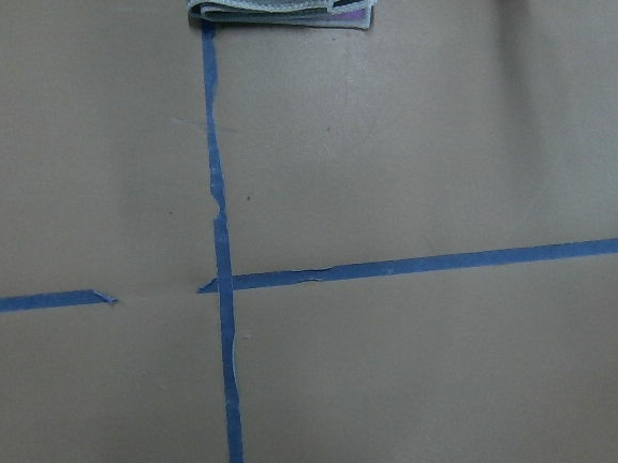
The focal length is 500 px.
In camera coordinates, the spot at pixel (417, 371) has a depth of 0.33m.
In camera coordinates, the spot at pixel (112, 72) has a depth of 0.36m.
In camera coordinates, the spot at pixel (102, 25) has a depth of 0.36m.
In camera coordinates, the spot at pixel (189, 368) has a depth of 0.33m.
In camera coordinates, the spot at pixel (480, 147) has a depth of 0.35m.
